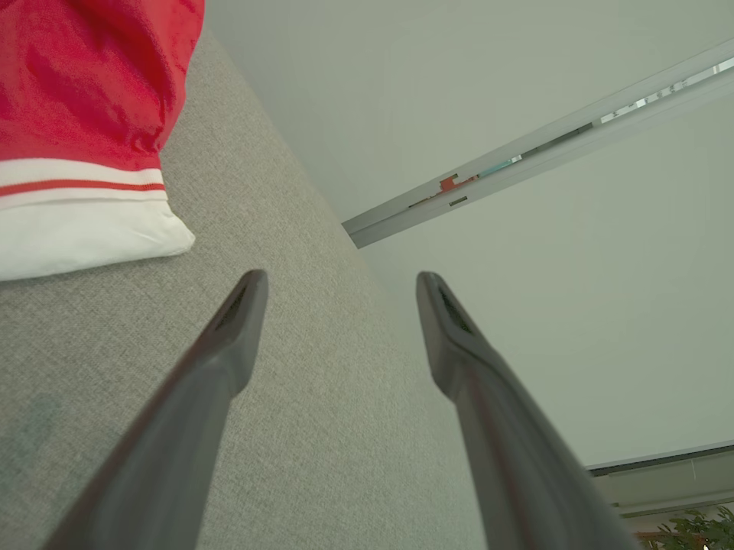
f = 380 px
Answer this for the image: the garment @ column 4, row 114 closer to the camera than the spot at pixel column 232, row 247? Reply YES or NO.
YES
When you look at this photo, can you tell me which of the two, the spot at pixel column 234, row 344 or the spot at pixel column 19, row 92, is positioned farther away from the camera that took it?
spot at pixel column 19, row 92
Which of the spot at pixel column 537, row 79 and the spot at pixel column 658, row 389 is at the front, depth-wise?
spot at pixel column 537, row 79
The spot at pixel column 400, row 406 vs the spot at pixel column 133, row 116: is the first one nearer the camera? Reply YES or NO.
NO
